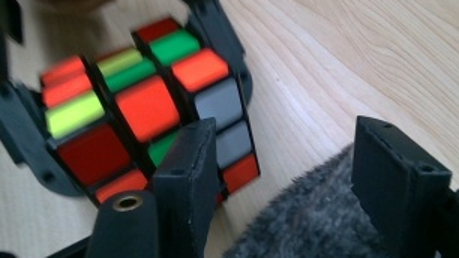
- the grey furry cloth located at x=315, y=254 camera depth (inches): 4.8
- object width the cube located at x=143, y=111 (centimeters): 1.5
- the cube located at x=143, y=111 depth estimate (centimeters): 10.0
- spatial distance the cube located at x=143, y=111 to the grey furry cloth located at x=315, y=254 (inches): 3.2
